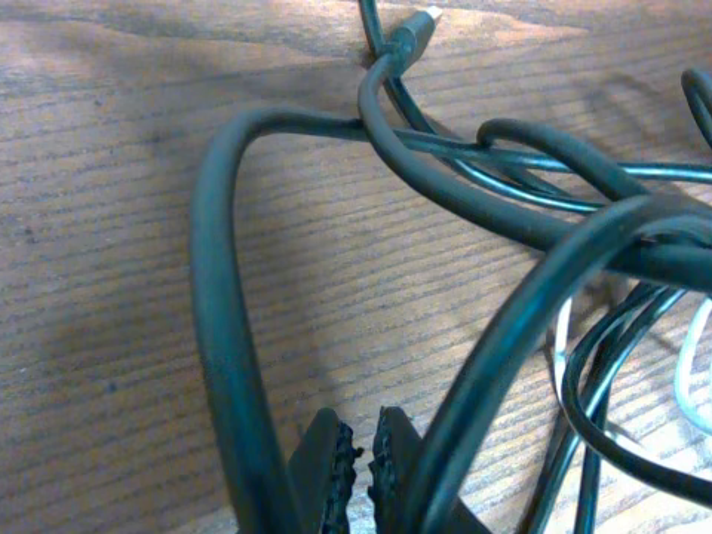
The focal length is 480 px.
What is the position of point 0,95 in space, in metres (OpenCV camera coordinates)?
(-0.088, -0.043, 0.119)

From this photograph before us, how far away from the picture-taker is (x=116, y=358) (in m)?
0.114

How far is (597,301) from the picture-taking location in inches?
6.19

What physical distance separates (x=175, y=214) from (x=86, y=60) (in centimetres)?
4.8

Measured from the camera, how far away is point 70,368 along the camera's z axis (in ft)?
0.365

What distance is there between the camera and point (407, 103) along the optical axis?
5.96 inches

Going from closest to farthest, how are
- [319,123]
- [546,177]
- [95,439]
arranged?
[95,439] → [319,123] → [546,177]

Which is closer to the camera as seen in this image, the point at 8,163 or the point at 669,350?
the point at 8,163

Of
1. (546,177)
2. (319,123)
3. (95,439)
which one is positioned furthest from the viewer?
(546,177)

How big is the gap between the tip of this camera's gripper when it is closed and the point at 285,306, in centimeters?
4.5

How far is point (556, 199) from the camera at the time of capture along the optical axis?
6.06 inches

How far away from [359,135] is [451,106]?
36 millimetres

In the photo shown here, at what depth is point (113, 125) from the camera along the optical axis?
0.126 meters

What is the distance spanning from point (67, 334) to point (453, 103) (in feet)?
0.426

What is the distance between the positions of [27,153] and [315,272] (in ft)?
0.253

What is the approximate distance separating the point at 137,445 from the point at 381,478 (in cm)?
6.8

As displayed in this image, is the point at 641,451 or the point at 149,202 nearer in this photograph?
the point at 149,202

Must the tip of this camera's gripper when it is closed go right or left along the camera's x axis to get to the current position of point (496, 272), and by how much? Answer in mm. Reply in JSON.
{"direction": "right", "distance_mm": 44}

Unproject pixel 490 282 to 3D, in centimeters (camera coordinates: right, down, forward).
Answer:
(4.1, 0.5, 14.8)

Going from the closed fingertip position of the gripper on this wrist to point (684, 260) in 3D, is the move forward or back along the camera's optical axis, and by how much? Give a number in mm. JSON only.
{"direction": "back", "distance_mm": 29}

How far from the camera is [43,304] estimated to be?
112 millimetres

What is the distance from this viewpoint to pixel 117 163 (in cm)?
12.4

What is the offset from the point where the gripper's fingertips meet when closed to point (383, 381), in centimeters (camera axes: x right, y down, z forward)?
(0.8, -0.2, 3.7)

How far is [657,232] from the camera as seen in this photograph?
0.230 ft

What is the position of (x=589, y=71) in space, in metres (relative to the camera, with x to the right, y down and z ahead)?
(0.088, -0.074, 0.180)

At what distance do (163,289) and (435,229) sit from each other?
79mm

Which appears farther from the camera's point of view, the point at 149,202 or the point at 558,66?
the point at 558,66
